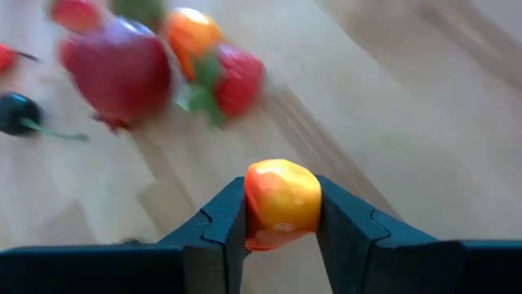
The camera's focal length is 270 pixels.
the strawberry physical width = 3.0 cm
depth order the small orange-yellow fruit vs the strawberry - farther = the strawberry
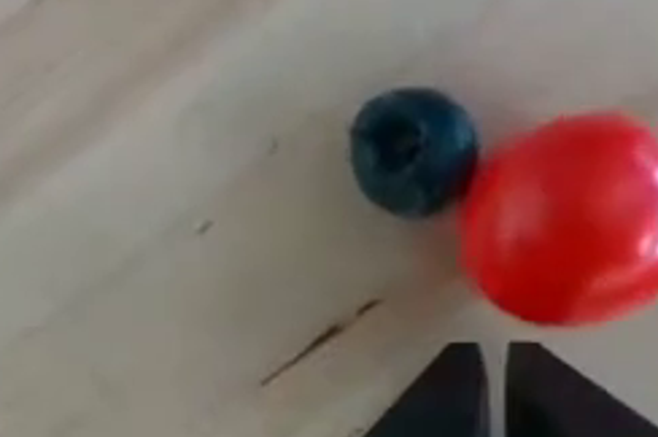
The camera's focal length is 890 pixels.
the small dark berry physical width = 1.5 cm
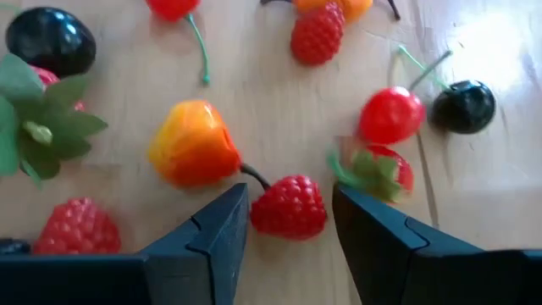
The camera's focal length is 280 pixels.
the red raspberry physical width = 2.8 cm
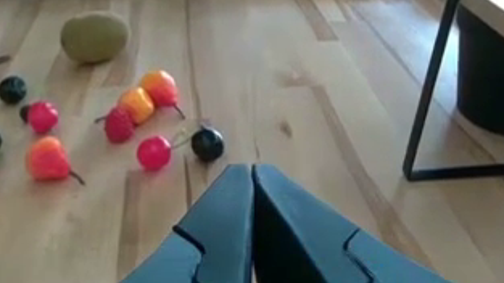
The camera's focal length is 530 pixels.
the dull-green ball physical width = 6.7 cm
